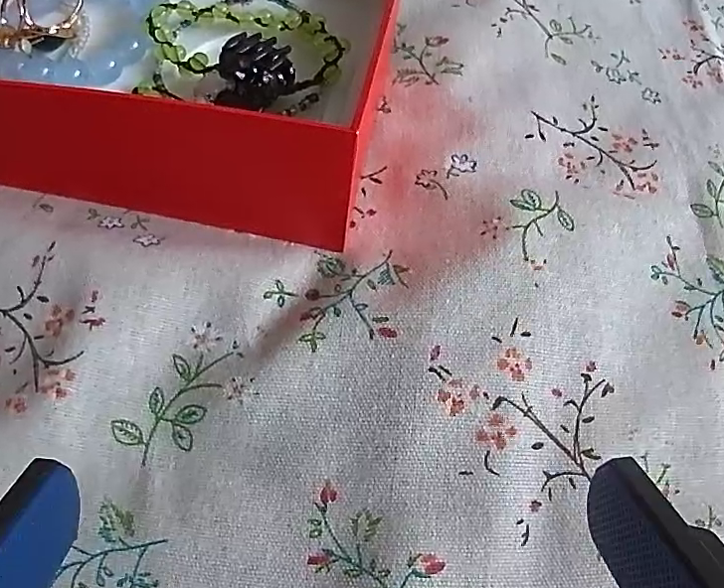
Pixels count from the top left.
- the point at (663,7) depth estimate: 269mm
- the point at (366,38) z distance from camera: 189mm
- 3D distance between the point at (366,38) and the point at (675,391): 153mm
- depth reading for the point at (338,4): 198mm
